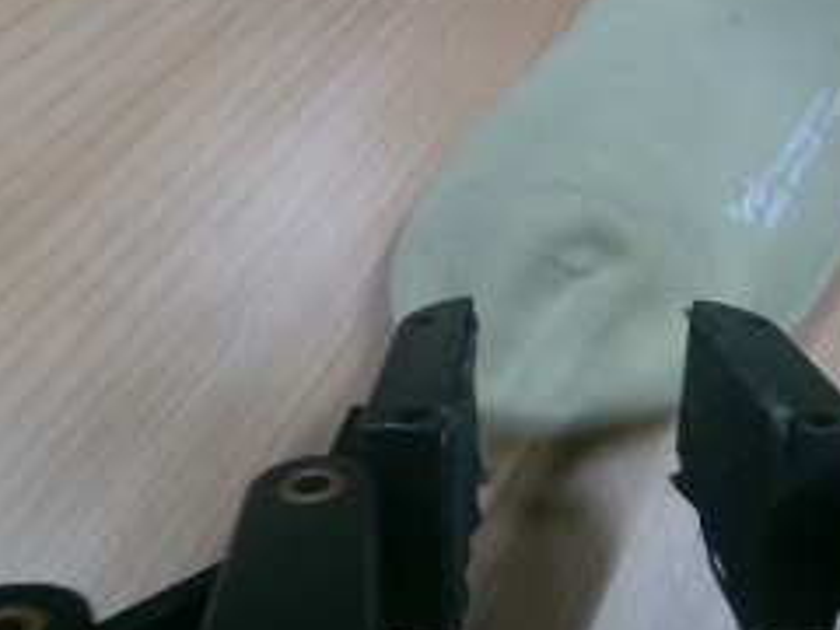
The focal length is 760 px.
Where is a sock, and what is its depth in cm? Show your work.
Position in the image: (663, 176)
Endpoints: (546, 56), (825, 279)
Span in pixels = sqrt((825 - 546)^2 + (279 - 56)^2) = 357 px
Actual span: about 7.5 cm
Depth = focal length * actual span / span in pixels = 760 * 7.5 / 357 = 16.0 cm
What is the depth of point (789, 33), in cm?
18.3
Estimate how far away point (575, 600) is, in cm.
11.3
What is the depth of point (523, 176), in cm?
14.3
